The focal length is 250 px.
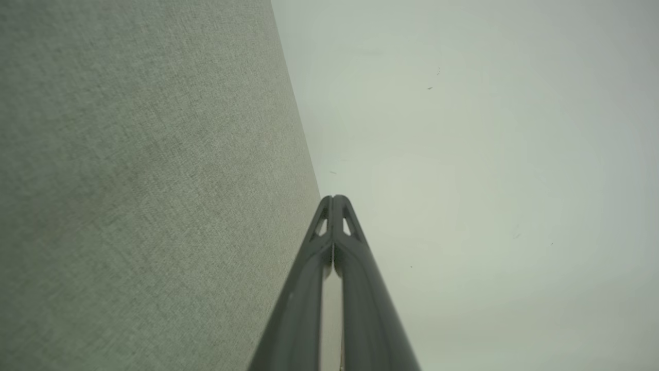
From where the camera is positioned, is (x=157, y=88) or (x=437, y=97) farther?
(x=437, y=97)

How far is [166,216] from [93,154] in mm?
56

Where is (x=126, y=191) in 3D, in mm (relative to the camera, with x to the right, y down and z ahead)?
(-119, -3, 141)

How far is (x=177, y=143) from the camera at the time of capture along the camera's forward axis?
0.18 m

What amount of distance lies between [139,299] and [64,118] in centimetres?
10.6

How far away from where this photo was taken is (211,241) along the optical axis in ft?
0.68

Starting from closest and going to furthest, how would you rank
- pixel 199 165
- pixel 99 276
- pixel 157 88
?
pixel 99 276, pixel 157 88, pixel 199 165

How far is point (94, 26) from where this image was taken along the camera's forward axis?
0.416 ft

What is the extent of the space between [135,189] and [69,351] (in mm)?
87

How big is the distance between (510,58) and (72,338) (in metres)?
0.65

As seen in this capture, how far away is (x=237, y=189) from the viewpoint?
247 millimetres

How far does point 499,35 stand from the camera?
1.417 feet

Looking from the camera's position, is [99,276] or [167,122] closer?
[99,276]

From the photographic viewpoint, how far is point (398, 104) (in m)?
0.52

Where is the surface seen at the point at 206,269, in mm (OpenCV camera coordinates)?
(-100, 59, 200)

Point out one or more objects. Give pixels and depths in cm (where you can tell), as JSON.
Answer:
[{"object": "wall", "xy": [489, 180]}, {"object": "grey fabric", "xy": [144, 180], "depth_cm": 15.3}]

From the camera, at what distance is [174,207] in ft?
0.57

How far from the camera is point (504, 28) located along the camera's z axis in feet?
1.40
